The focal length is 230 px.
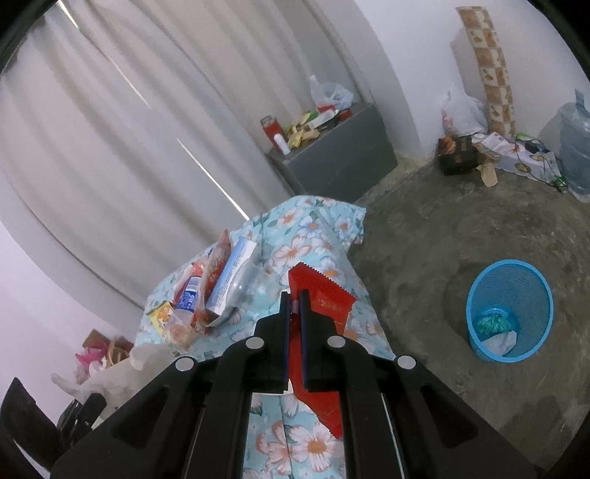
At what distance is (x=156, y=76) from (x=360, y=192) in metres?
1.20

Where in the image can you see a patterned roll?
(490, 70)

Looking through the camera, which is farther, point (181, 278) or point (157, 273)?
point (157, 273)

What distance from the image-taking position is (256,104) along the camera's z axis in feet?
3.37

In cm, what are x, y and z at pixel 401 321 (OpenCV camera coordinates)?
(35.8, 25.7, 66.0)

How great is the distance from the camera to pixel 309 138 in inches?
37.15

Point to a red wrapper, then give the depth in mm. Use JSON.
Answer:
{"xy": [325, 306], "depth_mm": 130}

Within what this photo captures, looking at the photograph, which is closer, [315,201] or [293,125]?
[315,201]

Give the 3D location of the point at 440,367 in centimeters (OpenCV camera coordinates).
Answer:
(43.5, 36.4, 49.0)

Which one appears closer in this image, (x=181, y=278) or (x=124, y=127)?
(x=181, y=278)

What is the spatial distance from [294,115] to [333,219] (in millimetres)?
874

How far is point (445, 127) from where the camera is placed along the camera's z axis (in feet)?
3.00

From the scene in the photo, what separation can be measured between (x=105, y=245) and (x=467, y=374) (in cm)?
180.9

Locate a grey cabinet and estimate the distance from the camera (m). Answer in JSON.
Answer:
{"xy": [339, 151], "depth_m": 0.964}

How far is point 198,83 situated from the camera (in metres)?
0.81

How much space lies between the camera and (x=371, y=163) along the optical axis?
1.07 m

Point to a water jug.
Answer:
[575,140]

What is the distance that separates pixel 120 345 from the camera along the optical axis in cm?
104.7

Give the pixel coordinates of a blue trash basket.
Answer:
(511,308)

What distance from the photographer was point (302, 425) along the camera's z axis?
0.653 ft

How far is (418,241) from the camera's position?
806mm

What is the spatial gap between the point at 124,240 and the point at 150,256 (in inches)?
7.96
